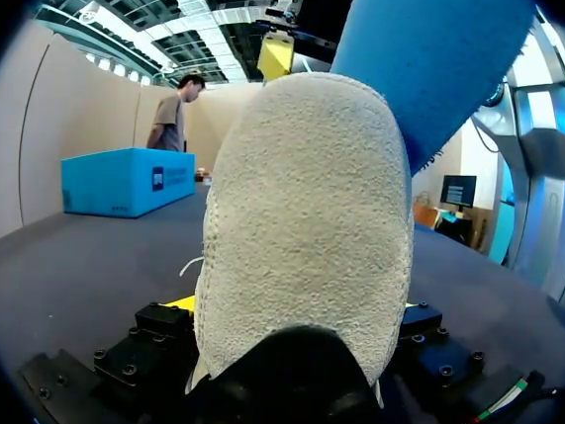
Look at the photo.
Would you say the spot at column 147, row 93 lies more than 0.7 m from where the camera is? Yes.
Camera-to-spot at column 141, row 257 range? 0.20 m.
What is the distance between the camera and the spot at column 216, row 66? 4.65 m.
How far is the spot at column 125, row 114 from the spot at column 461, row 250? 2.71 m.
Depth of the spot at column 461, row 250 from the viewer? 0.27 m.
i need the depth for the spot at column 209, row 71 4.81 m.
